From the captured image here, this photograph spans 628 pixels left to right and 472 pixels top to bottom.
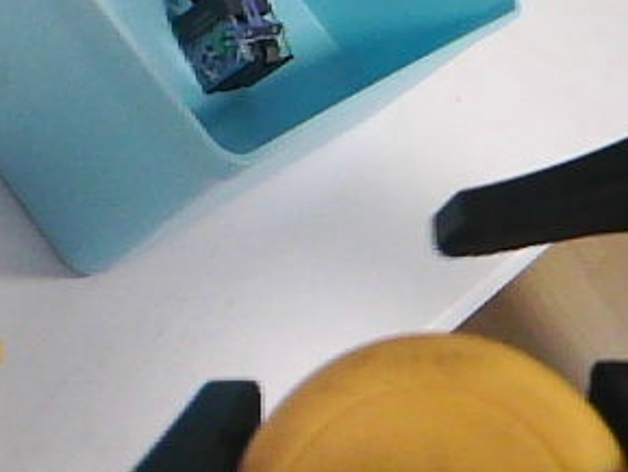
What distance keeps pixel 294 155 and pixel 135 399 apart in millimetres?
113

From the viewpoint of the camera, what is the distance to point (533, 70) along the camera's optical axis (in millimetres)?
692

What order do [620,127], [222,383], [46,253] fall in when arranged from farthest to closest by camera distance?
[620,127] > [46,253] > [222,383]

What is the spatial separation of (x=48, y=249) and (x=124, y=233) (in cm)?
3.9

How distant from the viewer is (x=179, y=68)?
49.1cm

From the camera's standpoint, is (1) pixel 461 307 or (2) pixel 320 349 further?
(1) pixel 461 307

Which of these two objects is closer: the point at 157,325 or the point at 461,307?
the point at 157,325

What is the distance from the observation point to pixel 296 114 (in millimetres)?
523

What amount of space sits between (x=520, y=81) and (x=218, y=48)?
0.26 m

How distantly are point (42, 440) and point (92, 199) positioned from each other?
80 millimetres

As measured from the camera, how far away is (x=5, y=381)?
1.230ft

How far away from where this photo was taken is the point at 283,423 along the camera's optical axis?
0.09 meters

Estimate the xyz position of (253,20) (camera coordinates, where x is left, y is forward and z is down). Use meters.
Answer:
(0.028, 0.479, -0.097)

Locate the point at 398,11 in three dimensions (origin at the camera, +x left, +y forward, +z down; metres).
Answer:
(-0.043, 0.543, -0.116)

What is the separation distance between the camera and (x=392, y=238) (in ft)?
1.72

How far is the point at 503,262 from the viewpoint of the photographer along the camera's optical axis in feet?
1.88

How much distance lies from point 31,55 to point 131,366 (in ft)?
0.38

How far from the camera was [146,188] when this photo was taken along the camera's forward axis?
1.193 ft

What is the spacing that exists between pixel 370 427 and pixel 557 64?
665mm

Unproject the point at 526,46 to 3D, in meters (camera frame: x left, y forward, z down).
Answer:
(-0.144, 0.705, -0.128)

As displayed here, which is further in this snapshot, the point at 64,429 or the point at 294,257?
the point at 294,257

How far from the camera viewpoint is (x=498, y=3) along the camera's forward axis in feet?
1.67

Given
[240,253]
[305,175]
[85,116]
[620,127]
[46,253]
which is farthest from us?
[620,127]
